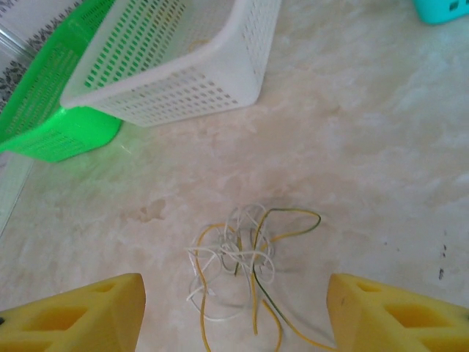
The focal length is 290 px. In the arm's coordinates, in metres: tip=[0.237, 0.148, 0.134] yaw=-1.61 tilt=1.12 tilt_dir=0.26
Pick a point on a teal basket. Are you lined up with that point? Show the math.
Teal basket: pixel (434, 11)
Where the gripper would land, going straight down: (338, 326)
Offset right in the picture: about 0.128 m
Offset up in the picture: about 0.215 m
Picture right, in the arm's axes = (cos(yaw), sin(yaw)) = (cos(-1.61), sin(-1.61)) = (-0.039, -0.999)
Picture up, in the arm's axes = (-sin(yaw), cos(yaw)) = (0.999, -0.039)
Move = offset right * picture right + offset up * picture up = 0.128 * (-0.039, -0.999) + 0.215 * (0.999, -0.039) = (0.210, -0.136) m
Target = tip + move = (0.237, 0.148) + (0.210, -0.136) = (0.447, 0.012) m
Length of the move = sqrt(0.210^2 + (-0.136)^2) = 0.250 m
Lined up (within 0.02 m)? 0.250 >= 0.02, so no
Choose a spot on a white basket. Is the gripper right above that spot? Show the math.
White basket: pixel (129, 69)
Where the gripper would land, going straight down: (338, 326)
Offset right in the picture: about -0.214 m
Offset up in the picture: about 0.343 m
Picture right, in the arm's axes = (cos(yaw), sin(yaw)) = (cos(-1.61), sin(-1.61)) = (-0.039, -0.999)
Picture up, in the arm's axes = (-sin(yaw), cos(yaw)) = (0.999, -0.039)
Move = offset right * picture right + offset up * picture up = -0.214 * (-0.039, -0.999) + 0.343 * (0.999, -0.039) = (0.351, 0.200) m
Target = tip + move = (0.237, 0.148) + (0.351, 0.200) = (0.588, 0.348) m
Length of the move = sqrt(0.351^2 + 0.200^2) = 0.404 m
Lined up (within 0.02 m)? 0.404 >= 0.02, so no
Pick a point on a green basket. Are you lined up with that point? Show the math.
Green basket: pixel (39, 130)
Where the gripper would land, going straight down: (338, 326)
Offset right in the picture: about -0.310 m
Offset up in the picture: about 0.240 m
Picture right, in the arm's axes = (cos(yaw), sin(yaw)) = (cos(-1.61), sin(-1.61)) = (-0.039, -0.999)
Picture up, in the arm's axes = (-sin(yaw), cos(yaw)) = (0.999, -0.039)
Move = offset right * picture right + offset up * picture up = -0.310 * (-0.039, -0.999) + 0.240 * (0.999, -0.039) = (0.252, 0.300) m
Target = tip + move = (0.237, 0.148) + (0.252, 0.300) = (0.489, 0.448) m
Length of the move = sqrt(0.252^2 + 0.300^2) = 0.392 m
Lined up (within 0.02 m)? 0.392 >= 0.02, so no
